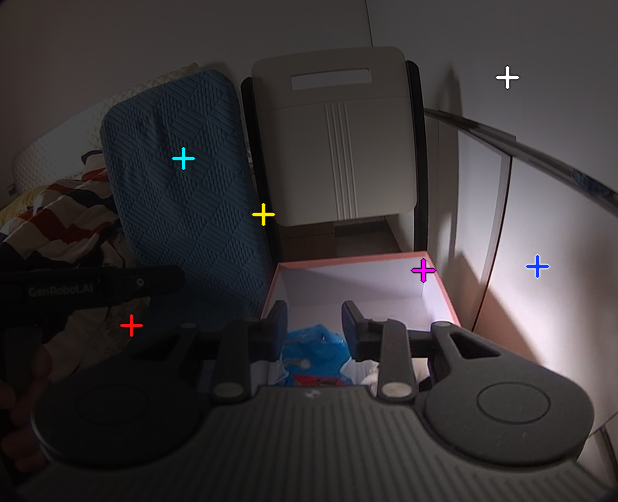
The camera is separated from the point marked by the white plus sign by 29.0 cm.
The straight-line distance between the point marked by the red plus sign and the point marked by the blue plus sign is 81.5 cm.
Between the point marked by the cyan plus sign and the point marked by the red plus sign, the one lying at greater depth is the point marked by the red plus sign.
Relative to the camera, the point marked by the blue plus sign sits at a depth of 31.3 cm.
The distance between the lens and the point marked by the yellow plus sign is 54.8 cm.
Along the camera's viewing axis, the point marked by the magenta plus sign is 53.9 cm out.
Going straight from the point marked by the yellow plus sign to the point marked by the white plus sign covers 49.4 cm.
